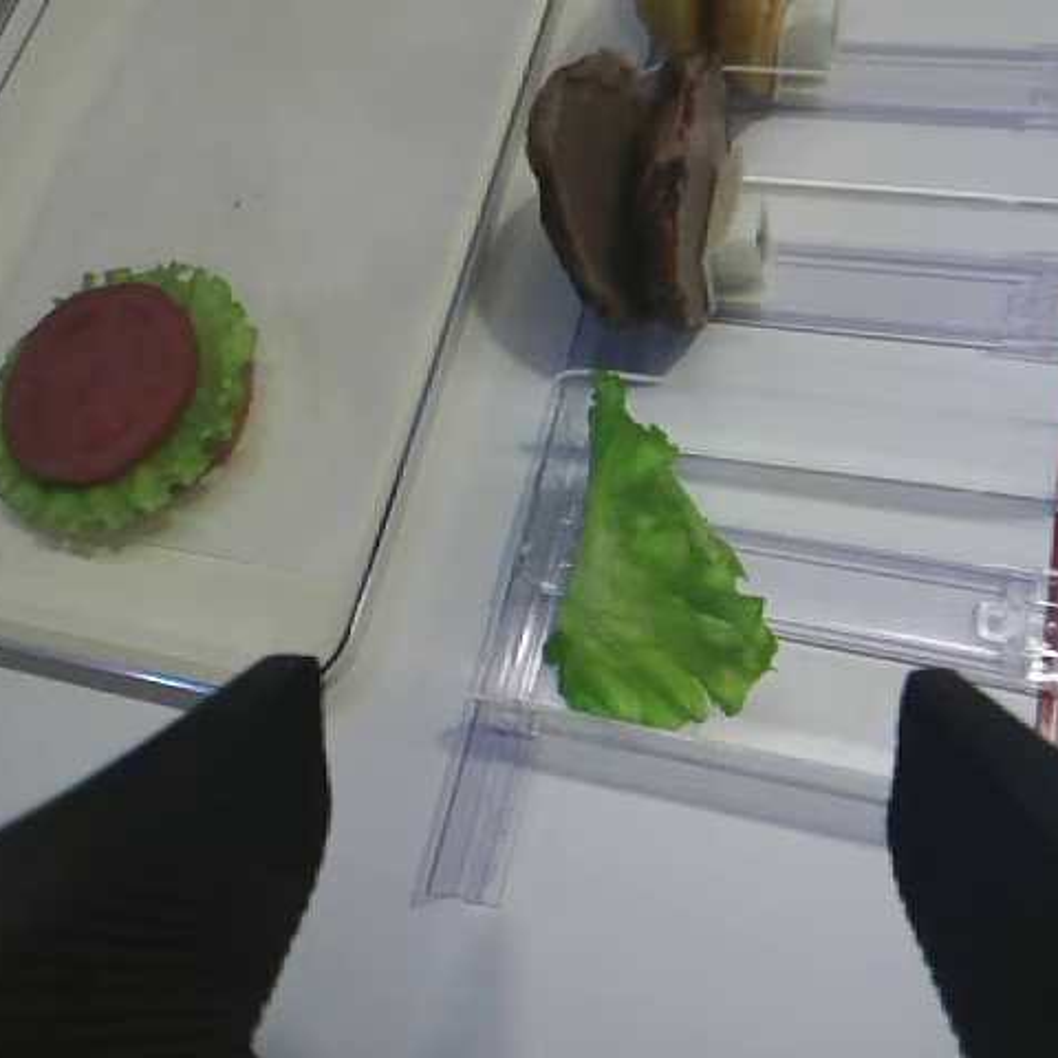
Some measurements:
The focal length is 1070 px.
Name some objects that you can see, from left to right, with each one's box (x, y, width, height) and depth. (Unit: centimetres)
brown meat patty: [2, 282, 199, 203]; 40.6 cm
brown meat patty: [527, 51, 125, 273]; 34.8 cm
green lettuce leaf: [544, 373, 234, 357]; 31.1 cm
brown meat patty: [635, 53, 95, 275]; 32.4 cm

